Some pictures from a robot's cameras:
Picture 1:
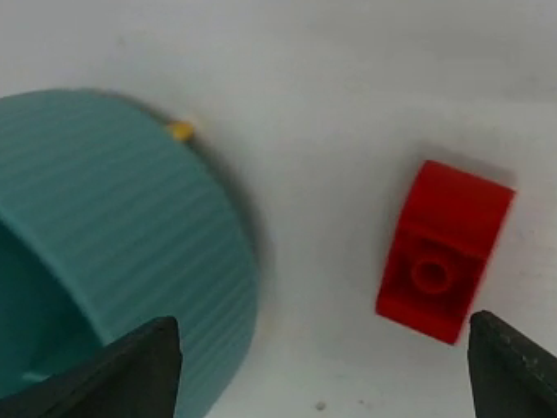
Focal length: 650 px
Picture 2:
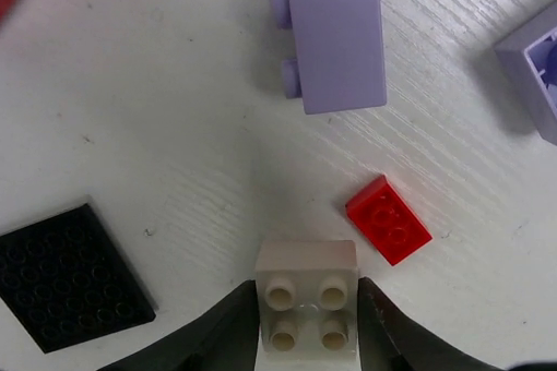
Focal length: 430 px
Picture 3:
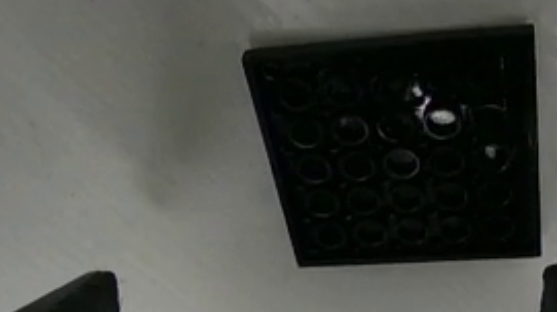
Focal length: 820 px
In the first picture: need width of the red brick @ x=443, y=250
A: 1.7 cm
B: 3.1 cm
B
